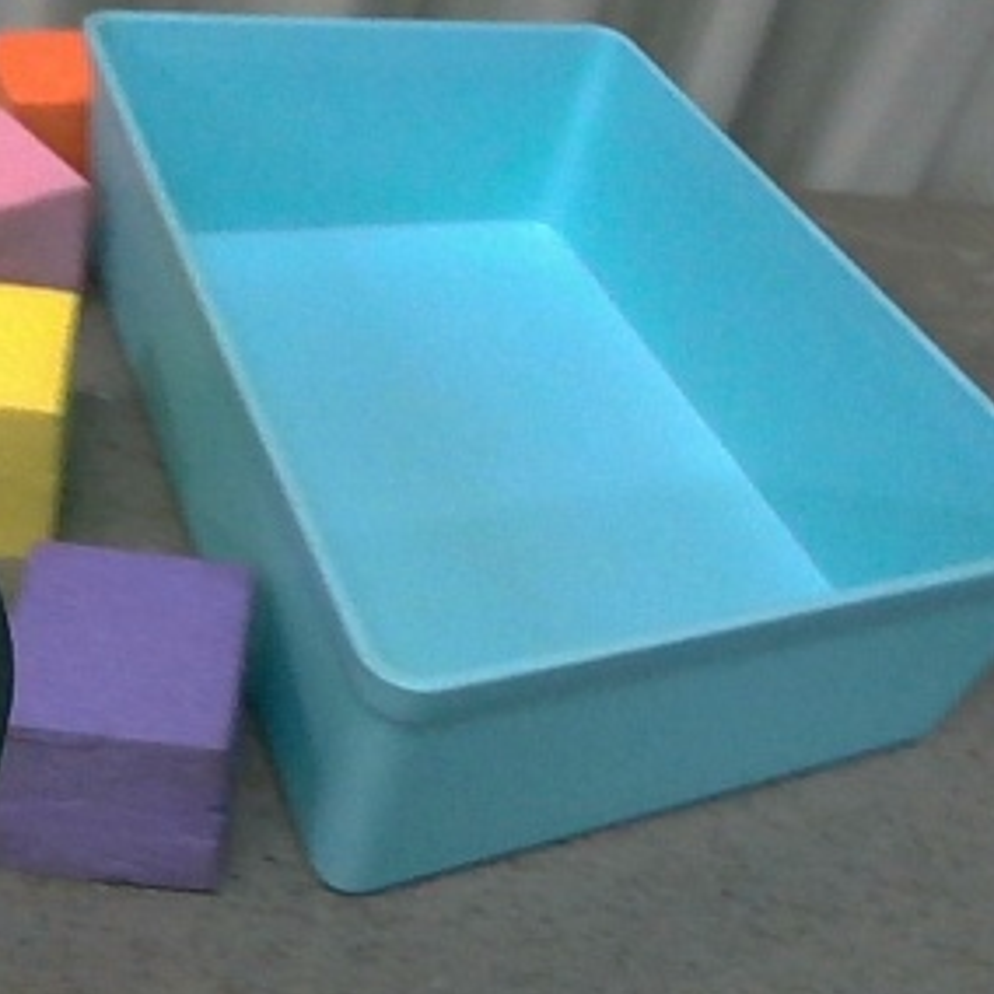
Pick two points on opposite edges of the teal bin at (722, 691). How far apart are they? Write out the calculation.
Physical span ≈ 24.8 cm
Opposite edges: (170, 472), (865, 278)
Span in pixels = √((865 − 170)² + (472 − 278)²) = 722 px
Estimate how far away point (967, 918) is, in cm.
40.7
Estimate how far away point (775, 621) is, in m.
0.34
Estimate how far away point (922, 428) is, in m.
0.46
